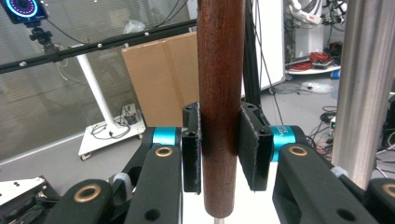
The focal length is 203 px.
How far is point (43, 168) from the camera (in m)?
2.011
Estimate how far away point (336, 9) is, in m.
2.464
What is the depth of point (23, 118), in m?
2.263
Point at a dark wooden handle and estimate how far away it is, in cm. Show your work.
Location: (220, 93)
Edges: (200, 109), (238, 109)
Size in the image = 238 - 200 = 38 px
Real size ≈ 1.8 cm
Distance from the camera = focal length * real size / size in the image = 203 * 1.8 / 38 = 9.6 cm
